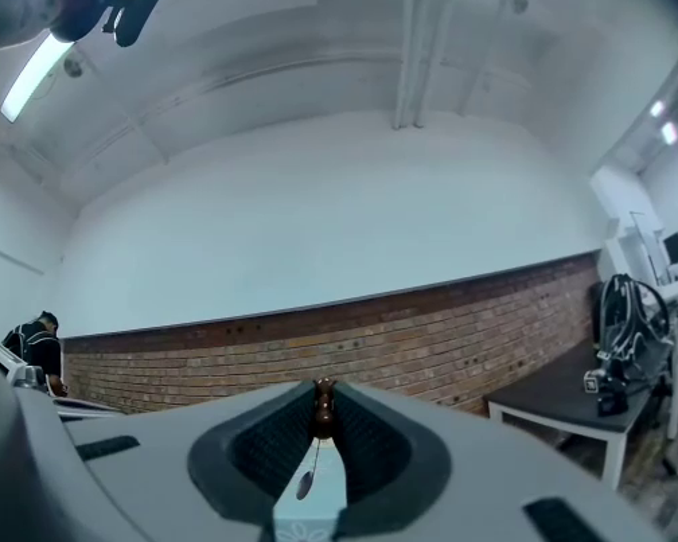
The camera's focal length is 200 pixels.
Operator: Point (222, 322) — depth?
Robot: It's 1060 millimetres away.
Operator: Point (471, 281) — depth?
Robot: It's 1140 millimetres away.
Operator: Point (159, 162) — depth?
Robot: It's 1436 millimetres away.
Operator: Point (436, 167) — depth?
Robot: It's 1302 millimetres away.
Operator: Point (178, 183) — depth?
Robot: It's 1315 millimetres away.
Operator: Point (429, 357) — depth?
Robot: It's 989 millimetres away.
